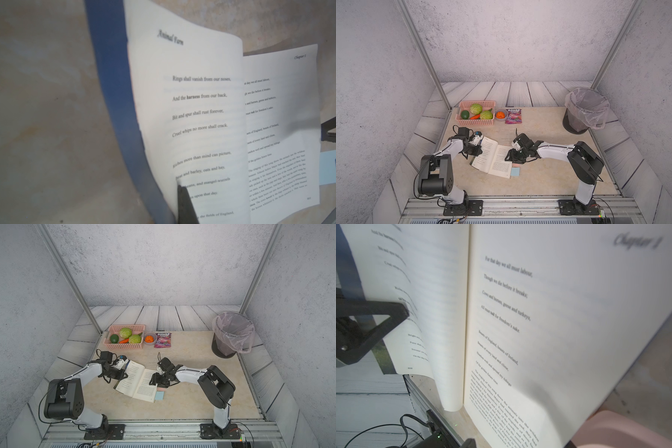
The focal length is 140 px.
depth of the pink sticky note at 624,440: 86 millimeters
the pink sticky note at 624,440 lateral displacement: 64 millimeters right
